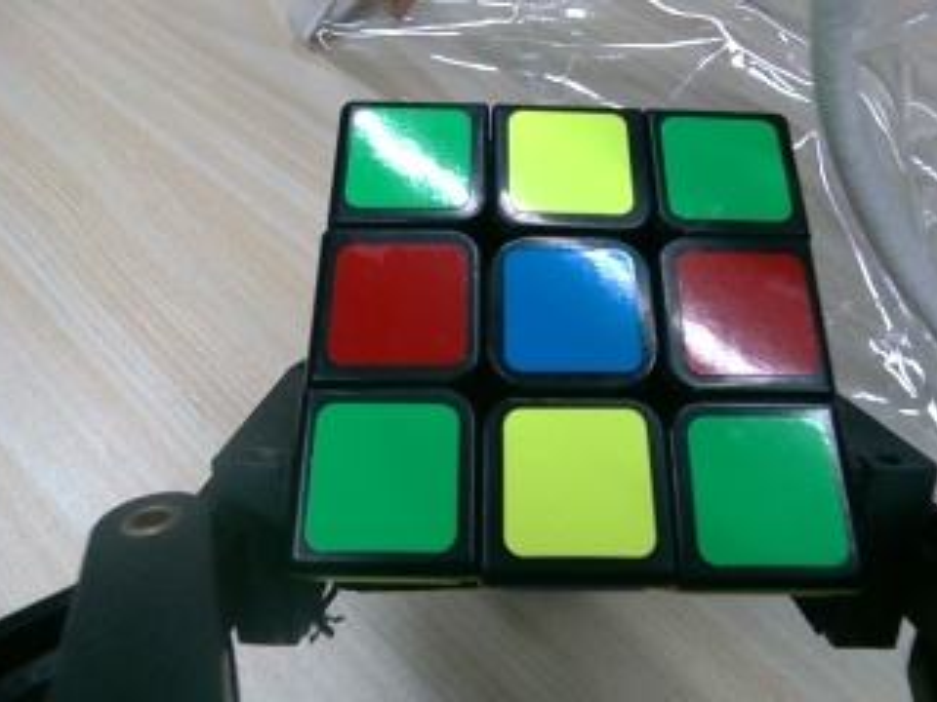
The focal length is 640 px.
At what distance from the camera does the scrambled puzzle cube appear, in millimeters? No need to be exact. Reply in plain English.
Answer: 64 millimetres.
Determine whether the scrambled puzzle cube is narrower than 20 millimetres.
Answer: Nope.
